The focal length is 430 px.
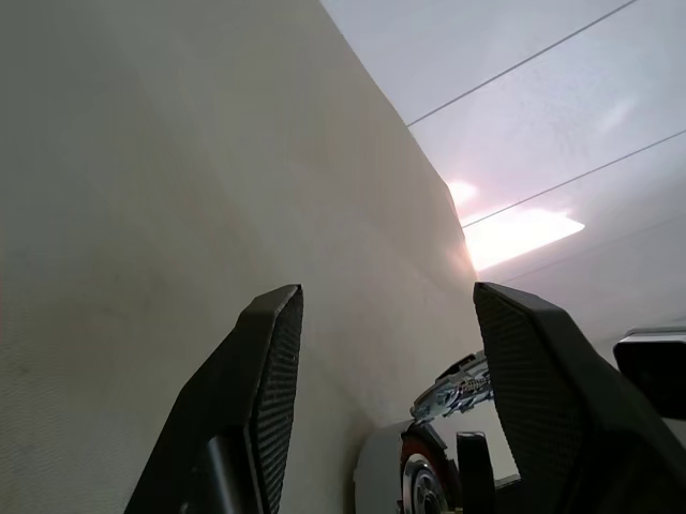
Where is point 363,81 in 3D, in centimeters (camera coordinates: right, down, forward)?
(3.1, -26.3, 62.0)

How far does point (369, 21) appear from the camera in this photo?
58.2cm

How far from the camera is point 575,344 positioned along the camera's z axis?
0.069m

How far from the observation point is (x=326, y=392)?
0.223 metres

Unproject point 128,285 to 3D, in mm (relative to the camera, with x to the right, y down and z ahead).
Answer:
(-75, 10, 145)

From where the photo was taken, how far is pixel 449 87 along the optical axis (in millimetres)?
675

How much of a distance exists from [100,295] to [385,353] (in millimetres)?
210

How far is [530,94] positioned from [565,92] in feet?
0.206

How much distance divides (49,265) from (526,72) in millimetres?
732

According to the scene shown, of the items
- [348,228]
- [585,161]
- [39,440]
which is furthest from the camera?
[585,161]

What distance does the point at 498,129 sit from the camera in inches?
29.39

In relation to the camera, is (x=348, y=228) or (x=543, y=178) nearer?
(x=348, y=228)

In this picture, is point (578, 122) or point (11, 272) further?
point (578, 122)

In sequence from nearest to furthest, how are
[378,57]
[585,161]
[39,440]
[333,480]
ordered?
[39,440] < [333,480] < [378,57] < [585,161]

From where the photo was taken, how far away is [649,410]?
6.0cm

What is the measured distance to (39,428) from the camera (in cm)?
10.7

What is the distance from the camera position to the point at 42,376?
4.40 inches

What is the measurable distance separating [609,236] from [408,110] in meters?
0.567

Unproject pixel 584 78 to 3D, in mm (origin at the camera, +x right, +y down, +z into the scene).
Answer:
(402, -299, 686)

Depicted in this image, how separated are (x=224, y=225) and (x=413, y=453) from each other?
0.483 feet

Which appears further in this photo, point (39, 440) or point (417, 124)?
point (417, 124)

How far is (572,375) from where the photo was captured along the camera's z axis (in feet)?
0.206

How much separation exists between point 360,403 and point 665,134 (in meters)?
0.869
